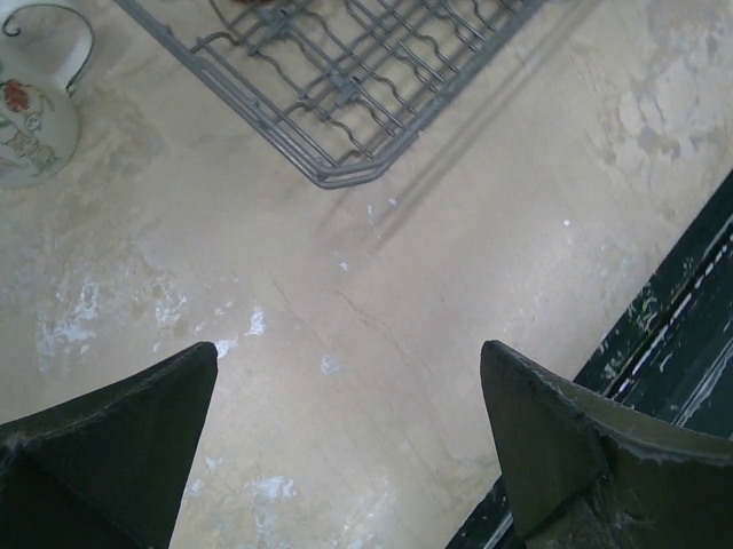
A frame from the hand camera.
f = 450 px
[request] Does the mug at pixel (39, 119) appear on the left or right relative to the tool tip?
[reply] Left.
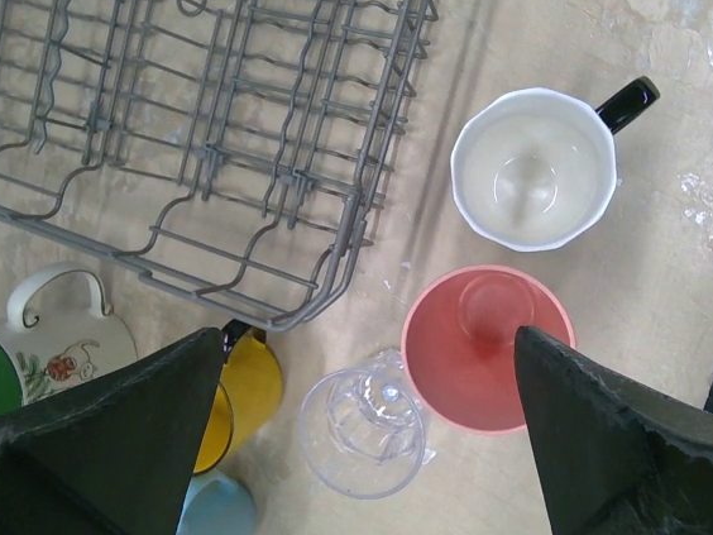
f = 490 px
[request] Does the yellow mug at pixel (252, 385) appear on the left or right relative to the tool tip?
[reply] Left.
